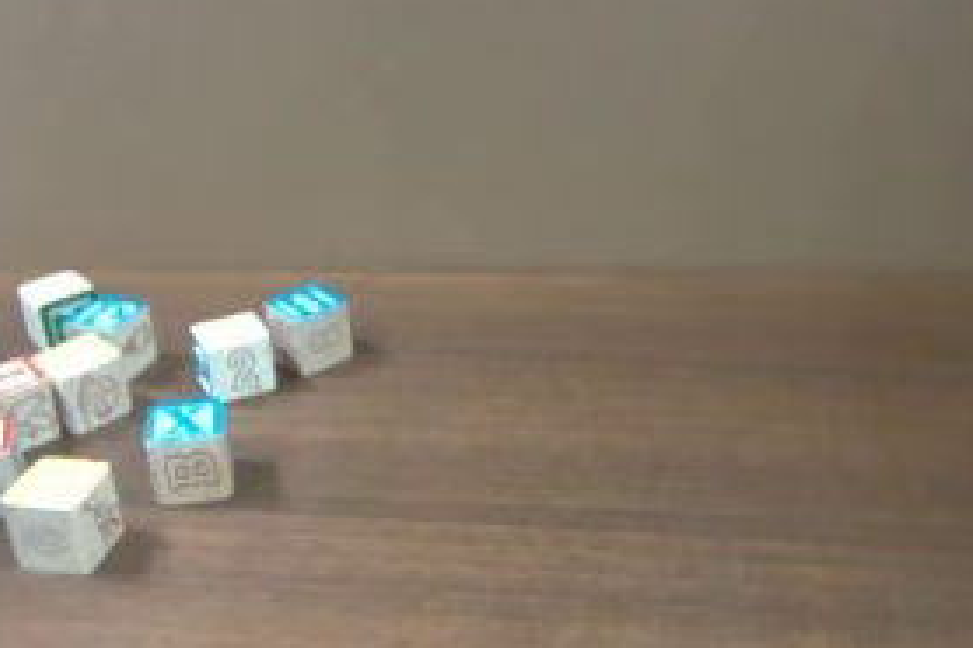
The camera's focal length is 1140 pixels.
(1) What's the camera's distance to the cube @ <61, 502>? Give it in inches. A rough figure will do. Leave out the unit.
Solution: 16
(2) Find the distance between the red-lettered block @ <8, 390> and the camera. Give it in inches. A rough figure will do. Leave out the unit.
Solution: 19
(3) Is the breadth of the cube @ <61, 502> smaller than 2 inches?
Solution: Yes
